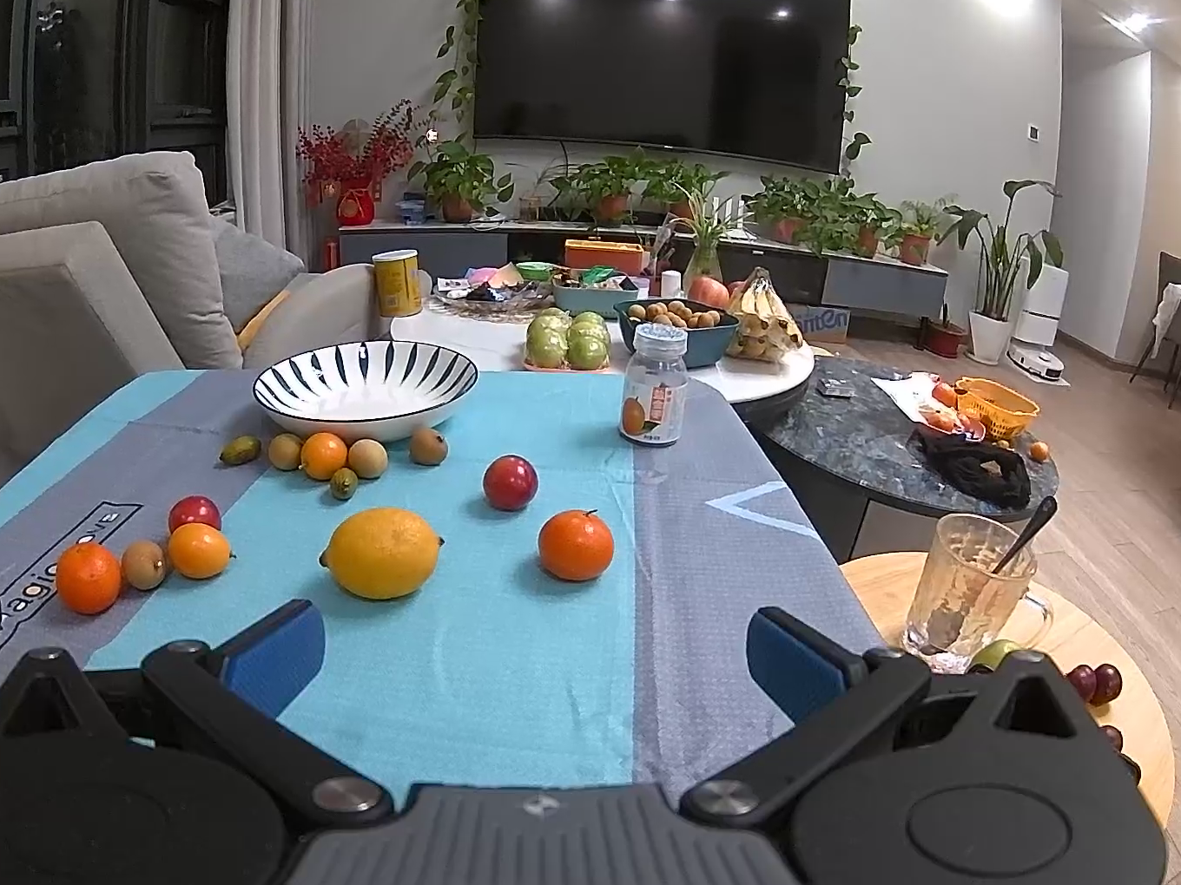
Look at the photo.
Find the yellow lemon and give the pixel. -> (382, 553)
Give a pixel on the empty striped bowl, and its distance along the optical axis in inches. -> (366, 389), 22 inches
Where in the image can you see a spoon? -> (1028, 532)
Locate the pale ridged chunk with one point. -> not in the image
